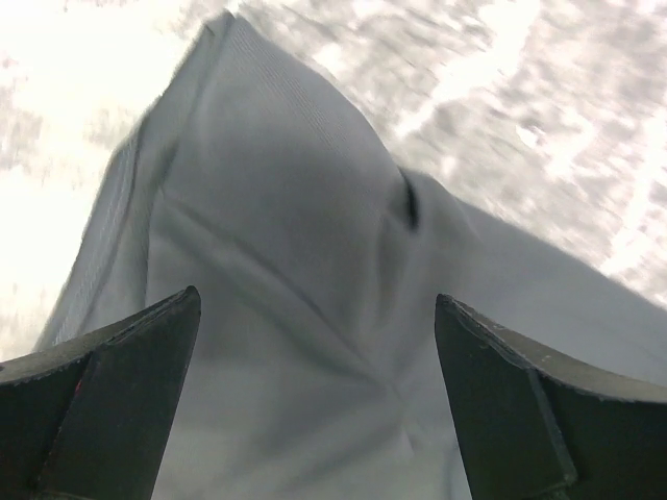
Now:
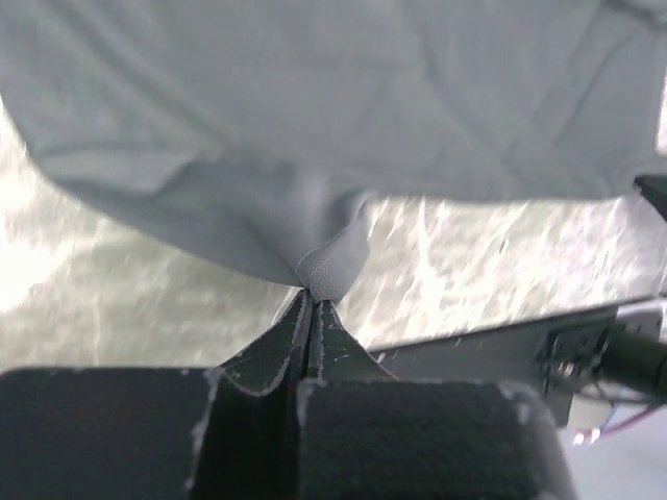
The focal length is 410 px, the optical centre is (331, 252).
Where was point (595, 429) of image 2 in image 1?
out of view
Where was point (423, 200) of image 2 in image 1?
out of view
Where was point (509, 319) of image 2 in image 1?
out of view
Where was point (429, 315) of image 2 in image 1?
out of view
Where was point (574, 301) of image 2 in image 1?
out of view
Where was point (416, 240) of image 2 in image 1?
out of view
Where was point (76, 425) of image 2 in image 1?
on the gripper
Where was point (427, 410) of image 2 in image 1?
on the gripper
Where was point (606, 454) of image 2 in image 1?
out of view
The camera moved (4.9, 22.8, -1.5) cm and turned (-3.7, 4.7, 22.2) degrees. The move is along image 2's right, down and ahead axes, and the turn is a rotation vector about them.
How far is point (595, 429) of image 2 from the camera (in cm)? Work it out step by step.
Match in image 1: out of view, so can't triangulate
Depth by eye ≈ 47.0 cm
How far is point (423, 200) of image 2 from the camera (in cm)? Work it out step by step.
Match in image 1: out of view, so can't triangulate
Depth by eye ≈ 30.9 cm
